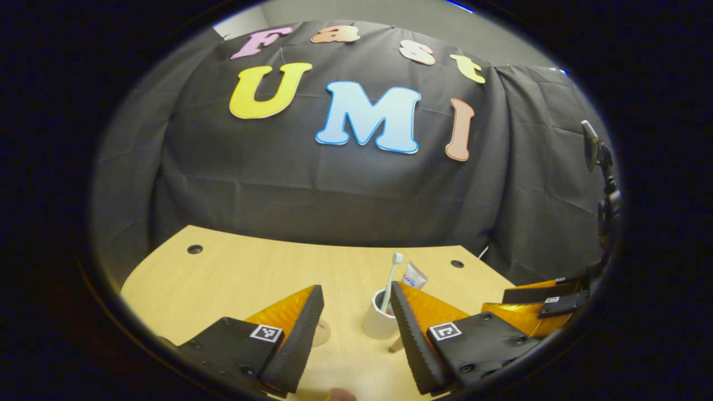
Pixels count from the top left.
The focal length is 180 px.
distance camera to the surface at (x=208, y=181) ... 58 centimeters
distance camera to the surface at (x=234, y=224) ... 65 centimeters
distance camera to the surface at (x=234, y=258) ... 43 centimeters
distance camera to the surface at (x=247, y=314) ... 26 centimeters
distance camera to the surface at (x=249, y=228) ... 66 centimeters
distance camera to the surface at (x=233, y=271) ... 37 centimeters
